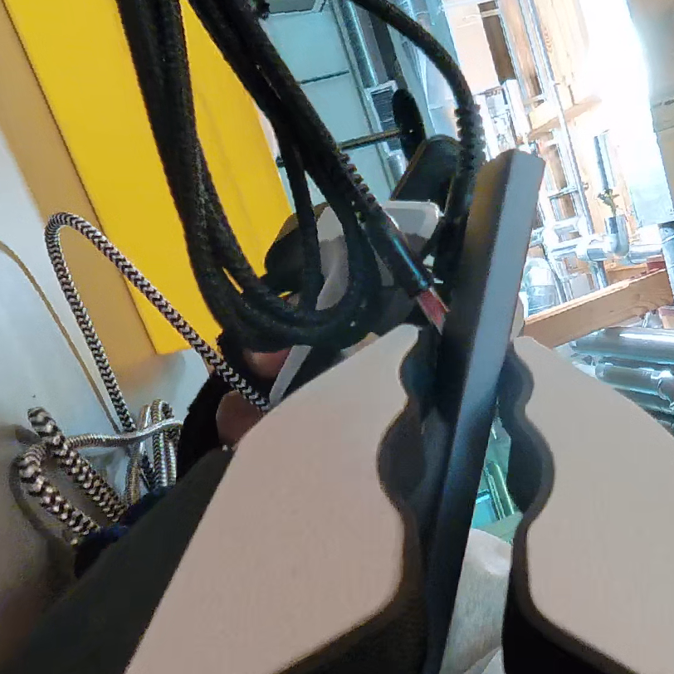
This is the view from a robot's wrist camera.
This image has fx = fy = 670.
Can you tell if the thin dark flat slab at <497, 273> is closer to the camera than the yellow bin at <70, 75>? yep
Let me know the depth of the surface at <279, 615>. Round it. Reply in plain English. The camera is separated from the surface at <279, 615> by 7 centimetres.
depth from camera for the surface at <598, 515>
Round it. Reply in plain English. Along the camera's viewing axis, the surface at <598, 515> is 8 centimetres out.
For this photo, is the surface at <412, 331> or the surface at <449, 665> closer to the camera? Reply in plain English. In the depth comparison of the surface at <412, 331> and the surface at <449, 665>, the closer one is the surface at <412, 331>.
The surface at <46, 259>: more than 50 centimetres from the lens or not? nope
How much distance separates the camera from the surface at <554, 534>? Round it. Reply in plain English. The surface at <554, 534> has a depth from the camera of 8 centimetres.
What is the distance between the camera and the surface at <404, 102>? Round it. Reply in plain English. The surface at <404, 102> lies at roughly 350 centimetres from the camera.
